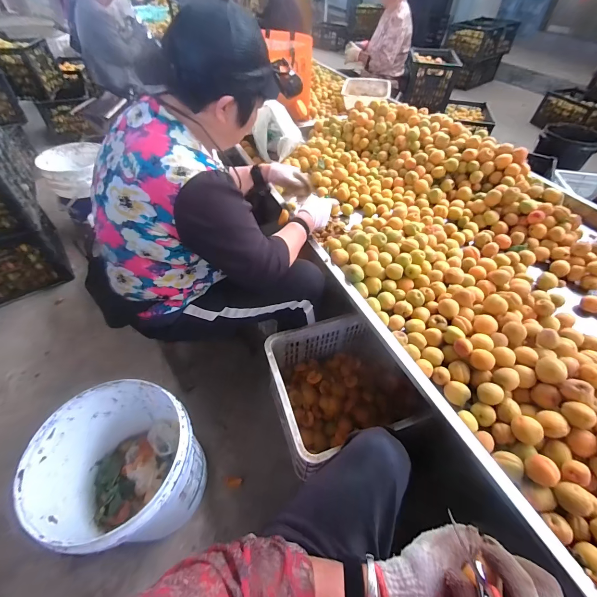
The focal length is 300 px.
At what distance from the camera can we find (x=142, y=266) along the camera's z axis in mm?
664

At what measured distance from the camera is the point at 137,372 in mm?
1088

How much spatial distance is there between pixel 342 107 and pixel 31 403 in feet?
6.645

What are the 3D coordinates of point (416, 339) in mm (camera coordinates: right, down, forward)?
(284, 99, 724)

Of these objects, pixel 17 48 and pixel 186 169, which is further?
pixel 17 48

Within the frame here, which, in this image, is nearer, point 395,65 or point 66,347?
point 66,347

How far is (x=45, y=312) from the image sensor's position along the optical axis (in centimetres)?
123.6

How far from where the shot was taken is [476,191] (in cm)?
118.0

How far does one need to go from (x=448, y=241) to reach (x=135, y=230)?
2.954ft

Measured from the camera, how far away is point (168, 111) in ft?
1.923

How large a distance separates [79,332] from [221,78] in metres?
1.071

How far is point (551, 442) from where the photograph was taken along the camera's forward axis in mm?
566

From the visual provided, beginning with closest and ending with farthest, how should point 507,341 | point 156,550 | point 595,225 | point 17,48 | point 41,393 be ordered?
point 507,341 < point 156,550 < point 41,393 < point 595,225 < point 17,48

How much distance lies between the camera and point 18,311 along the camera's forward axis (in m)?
1.237

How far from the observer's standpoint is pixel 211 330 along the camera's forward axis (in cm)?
108.0

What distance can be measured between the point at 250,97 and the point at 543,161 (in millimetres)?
2066

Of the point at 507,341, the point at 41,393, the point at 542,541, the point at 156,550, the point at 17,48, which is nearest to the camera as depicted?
the point at 542,541

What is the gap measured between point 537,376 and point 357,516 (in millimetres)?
475

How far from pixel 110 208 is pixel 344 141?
1.204 meters

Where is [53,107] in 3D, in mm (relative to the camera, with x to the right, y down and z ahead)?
(-1697, -1322, 2078)

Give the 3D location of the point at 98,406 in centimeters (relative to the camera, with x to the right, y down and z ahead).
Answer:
(-48.6, 26.2, 73.1)

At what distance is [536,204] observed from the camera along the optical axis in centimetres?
102.6

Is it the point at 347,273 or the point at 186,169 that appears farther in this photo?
the point at 347,273
